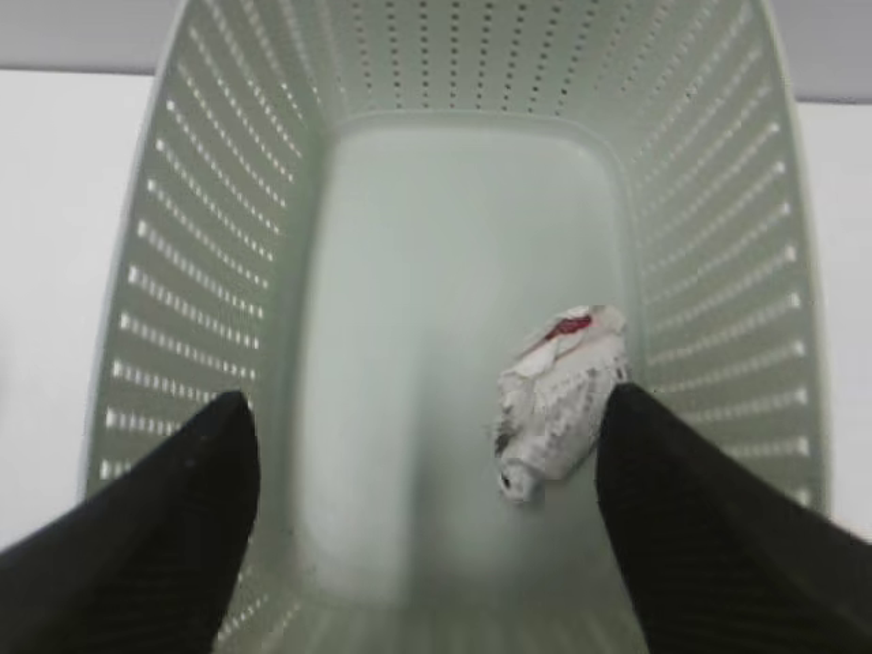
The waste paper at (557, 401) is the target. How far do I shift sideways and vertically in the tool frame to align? right by 4.2cm / down by 4.6cm
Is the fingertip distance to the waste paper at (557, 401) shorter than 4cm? no
